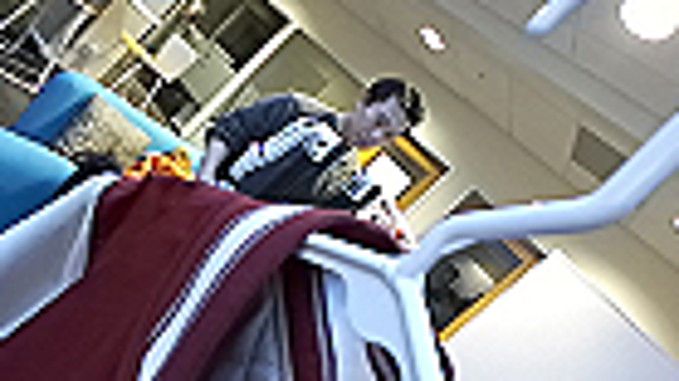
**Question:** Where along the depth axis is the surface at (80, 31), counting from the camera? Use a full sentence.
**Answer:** The surface at (80, 31) lies at roughly 11.3 feet from the camera.

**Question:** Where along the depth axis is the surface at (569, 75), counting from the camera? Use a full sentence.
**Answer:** The scene depth at the surface at (569, 75) is 9.0 feet.

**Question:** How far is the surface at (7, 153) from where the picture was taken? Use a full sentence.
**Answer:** Along the camera's viewing axis, the surface at (7, 153) is 3.2 feet out.

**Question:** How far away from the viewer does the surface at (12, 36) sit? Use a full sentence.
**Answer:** The range from the camera to the surface at (12, 36) is 10.7 feet.

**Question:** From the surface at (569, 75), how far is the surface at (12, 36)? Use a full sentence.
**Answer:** The real-world distance between the surface at (569, 75) and the surface at (12, 36) is approximately 12.8 feet.

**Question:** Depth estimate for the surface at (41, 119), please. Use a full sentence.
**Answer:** Measured from the camera, the surface at (41, 119) is 5.4 feet away.

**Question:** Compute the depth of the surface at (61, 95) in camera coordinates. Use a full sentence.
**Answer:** The surface at (61, 95) appears at a camera distance of 5.4 feet.

